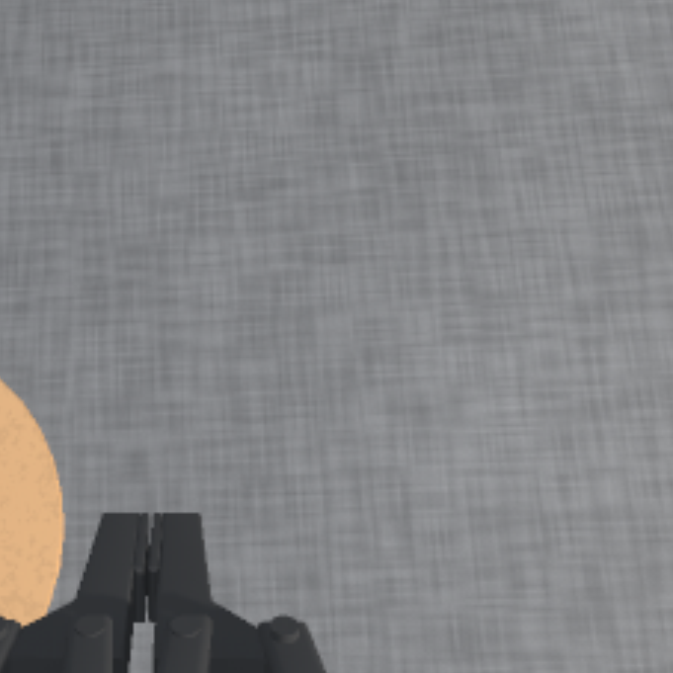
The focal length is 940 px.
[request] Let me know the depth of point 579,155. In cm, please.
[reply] 24.8 cm
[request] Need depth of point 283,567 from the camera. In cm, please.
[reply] 22.1 cm
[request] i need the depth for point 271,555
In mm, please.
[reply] 221 mm
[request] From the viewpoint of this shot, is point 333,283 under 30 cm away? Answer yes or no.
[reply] yes
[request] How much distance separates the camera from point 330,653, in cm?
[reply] 21.8 cm
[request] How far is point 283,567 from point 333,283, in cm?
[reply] 6.9 cm
